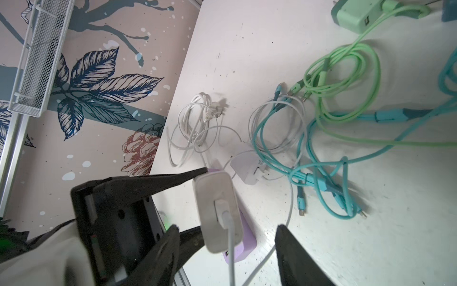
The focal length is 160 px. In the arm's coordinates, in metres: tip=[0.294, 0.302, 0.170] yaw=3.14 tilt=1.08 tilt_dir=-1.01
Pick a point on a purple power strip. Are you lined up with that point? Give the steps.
Purple power strip: pixel (248, 244)
Spot straight below the gripper: (316, 218)
Error right in the image ≈ -0.097 m
Error up in the image ≈ -0.037 m
Image right, in the arm's axes = (cos(yaw), sin(yaw)) = (cos(3.14), sin(3.14)) = (-1.000, 0.002)
Image up, in the arm's axes = (-sin(yaw), cos(yaw)) = (-0.002, -1.000)
Move = error right · image right + error up · image up = -0.097 · (-1.000, 0.002) + (-0.037) · (-0.002, -1.000) = (0.097, 0.037) m
Target = tip + move = (0.294, 0.302) + (0.097, 0.037) = (0.391, 0.339) m
Distance to move = √(0.097² + 0.037²) = 0.104 m
Lined up (within 0.02 m)? 0.104 ≥ 0.02, so no
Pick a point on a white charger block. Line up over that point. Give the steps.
White charger block: pixel (213, 187)
Spot straight below the gripper: (316, 218)
Error right in the image ≈ -0.011 m
Error up in the image ≈ 0.024 m
Image right, in the arm's axes = (cos(yaw), sin(yaw)) = (cos(3.14), sin(3.14)) = (-1.000, 0.002)
Image up, in the arm's axes = (-sin(yaw), cos(yaw)) = (-0.002, -1.000)
Move = error right · image right + error up · image up = -0.011 · (-1.000, 0.002) + 0.024 · (-0.002, -1.000) = (0.011, -0.024) m
Target = tip + move = (0.294, 0.302) + (0.011, -0.024) = (0.305, 0.278) m
Distance to move = √(0.011² + (-0.024)²) = 0.026 m
Lined up before the move (within 0.02 m)? 0.026 ≥ 0.02, so no
